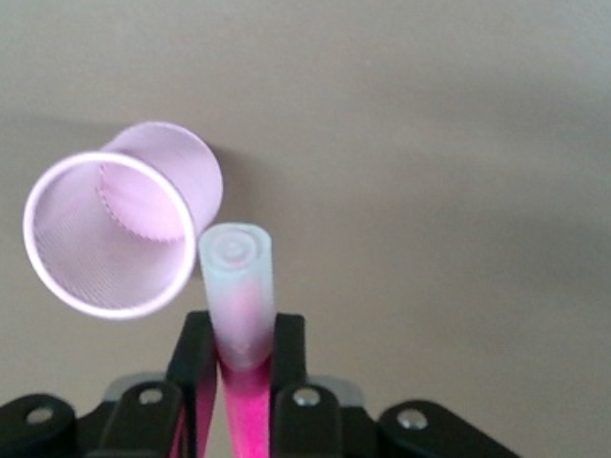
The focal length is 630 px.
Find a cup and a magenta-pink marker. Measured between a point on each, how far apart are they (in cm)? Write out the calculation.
Cup: at (113, 216), depth ≈ 41.4 cm
Magenta-pink marker: at (233, 248), depth ≈ 13.4 cm
Difference across the image ≈ 10.4 cm
Depth difference = 41.4 - 13.4 = 28.0 cm
Total distance = √(difference across the image² + depth difference²) = √(10.4² + 28.0²) = 29.9 cm
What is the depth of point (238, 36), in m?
0.385
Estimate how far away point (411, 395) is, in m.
0.430
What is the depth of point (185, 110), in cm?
39.8
